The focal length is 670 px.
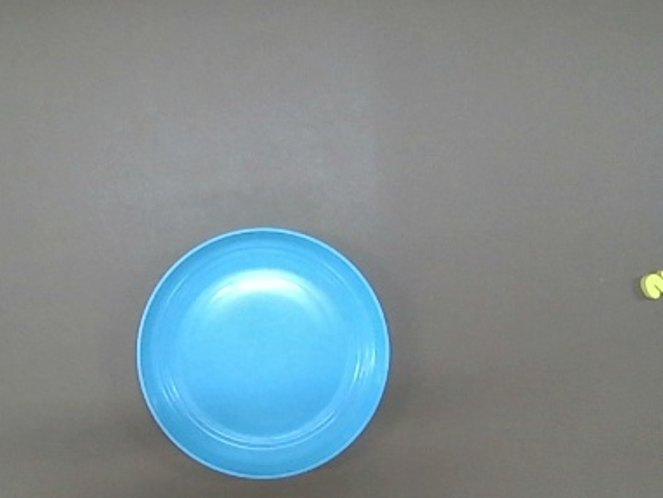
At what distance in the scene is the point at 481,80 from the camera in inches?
22.66

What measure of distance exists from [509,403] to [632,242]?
168 millimetres

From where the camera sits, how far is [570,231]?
58.1cm

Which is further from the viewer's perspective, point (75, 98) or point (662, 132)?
point (662, 132)

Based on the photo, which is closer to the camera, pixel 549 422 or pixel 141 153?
pixel 141 153

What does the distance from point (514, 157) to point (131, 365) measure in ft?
1.174

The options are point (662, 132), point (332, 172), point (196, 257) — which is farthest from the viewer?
point (662, 132)

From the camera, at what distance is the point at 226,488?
53.7 centimetres

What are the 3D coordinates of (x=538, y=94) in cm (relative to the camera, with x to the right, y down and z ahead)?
(16.8, -12.6, 58.1)

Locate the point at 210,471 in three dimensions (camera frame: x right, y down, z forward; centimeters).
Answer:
(-9.9, 18.2, 53.6)

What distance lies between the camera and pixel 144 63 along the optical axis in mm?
539

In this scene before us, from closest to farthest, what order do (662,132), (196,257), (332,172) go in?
(196,257) < (332,172) < (662,132)

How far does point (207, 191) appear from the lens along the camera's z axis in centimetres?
54.3

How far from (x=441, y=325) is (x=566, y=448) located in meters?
0.147

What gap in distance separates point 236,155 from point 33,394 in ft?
0.842

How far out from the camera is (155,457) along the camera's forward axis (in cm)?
53.0

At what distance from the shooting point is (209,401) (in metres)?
0.527

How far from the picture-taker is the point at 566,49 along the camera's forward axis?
58.6 centimetres

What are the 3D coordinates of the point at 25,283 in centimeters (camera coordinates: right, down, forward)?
(-24.9, 2.8, 52.1)

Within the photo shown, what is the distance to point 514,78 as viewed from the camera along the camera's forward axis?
579 millimetres

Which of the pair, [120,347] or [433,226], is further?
[433,226]

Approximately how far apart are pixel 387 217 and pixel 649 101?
238 millimetres

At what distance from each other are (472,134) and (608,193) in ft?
0.403
